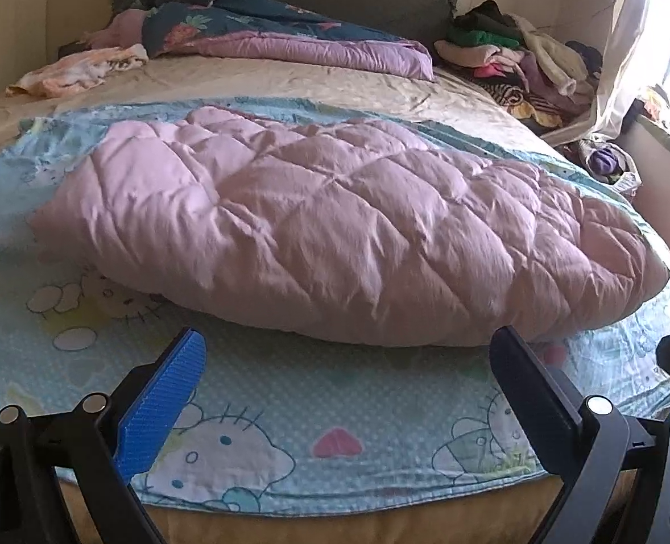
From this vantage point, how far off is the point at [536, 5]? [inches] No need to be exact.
68 inches
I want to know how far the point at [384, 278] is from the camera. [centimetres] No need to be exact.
22 centimetres
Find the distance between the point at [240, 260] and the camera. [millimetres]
197 millimetres
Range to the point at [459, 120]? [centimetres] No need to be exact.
87 centimetres
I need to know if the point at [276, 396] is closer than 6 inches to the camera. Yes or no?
no
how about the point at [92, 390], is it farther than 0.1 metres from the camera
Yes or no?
yes
